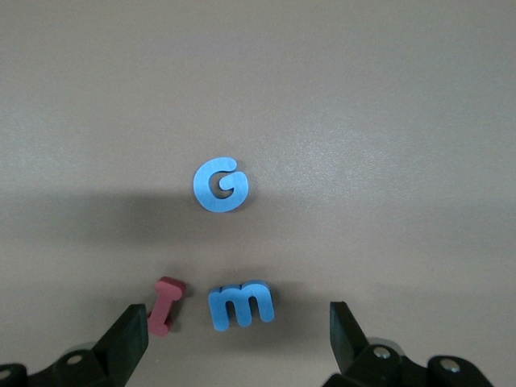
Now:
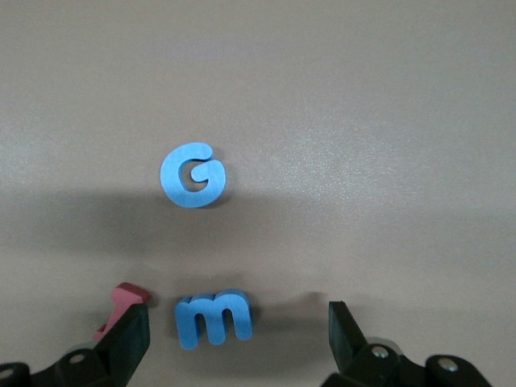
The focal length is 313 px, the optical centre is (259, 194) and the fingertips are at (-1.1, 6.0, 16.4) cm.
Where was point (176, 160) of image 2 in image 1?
[207, 172]
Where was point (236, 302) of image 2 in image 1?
[260, 291]
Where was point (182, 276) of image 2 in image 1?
[212, 269]
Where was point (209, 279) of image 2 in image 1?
[236, 271]
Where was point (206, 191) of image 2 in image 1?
[232, 198]
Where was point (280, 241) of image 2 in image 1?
[295, 238]
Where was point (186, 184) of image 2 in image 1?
[215, 192]
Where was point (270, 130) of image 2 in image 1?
[284, 144]
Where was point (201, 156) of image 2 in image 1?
[227, 169]
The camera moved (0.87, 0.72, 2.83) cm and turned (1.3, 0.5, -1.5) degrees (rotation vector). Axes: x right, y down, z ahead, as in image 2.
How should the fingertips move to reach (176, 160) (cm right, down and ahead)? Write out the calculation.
Match in image 1: (207, 172)
Lens distortion: small
Without the rotation = (207, 172) rotated by (-1.3, -0.5, 1.5) degrees = (205, 178)
Parallax in x = 205 - 176 = 29 px
Pixels from centre = 205 - 259 = -54 px
Depth = (focal length × move right - pixels from centre × move ahead) / parallax = (313 × 0.87 - (-54) × 2.83) / 29 = (272.31 - (-152.82)) / 29 = 425.13 / 29 = 14.7 cm
Right of the camera = (x - centre x) × depth / focal length = (176 - 259) × 14.7 / 313 = -3.9 cm
Down from the camera = (y - centre y) × depth / focal length = (160 - 194) × 14.7 / 313 = -1.6 cm
Offset = (right, down, depth) - fingertips = (-3.9, -1.6, 14.7) - (-1.1, 6.0, 16.4) = (-2.8, -7.6, -1.7) cm
Between the fingers? no
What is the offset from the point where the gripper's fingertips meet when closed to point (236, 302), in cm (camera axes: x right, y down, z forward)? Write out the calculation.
Match in image 1: (260, 291)
Lens distortion: small
Without the rotation = (260, 291) rotated by (-1.3, -0.5, 1.5) degrees = (255, 299)
Parallax in x = 255 - 236 = 19 px
Pixels from centre = 255 - 259 = -4 px
Depth = (focal length × move right - pixels from centre × move ahead) / parallax = (313 × 0.87 - (-4) × 2.83) / 19 = (272.31 - (-11.32)) / 19 = 283.63 / 19 = 14.9 cm
Right of the camera = (x - centre x) × depth / focal length = (236 - 259) × 14.9 / 313 = -1.1 cm
Down from the camera = (y - centre y) × depth / focal length = (302 - 194) × 14.9 / 313 = 5.1 cm
Offset = (right, down, depth) - fingertips = (-1.1, 5.1, 14.9) - (-1.1, 6.0, 16.4) = (0.0, -0.9, -1.5) cm
Between the fingers? yes
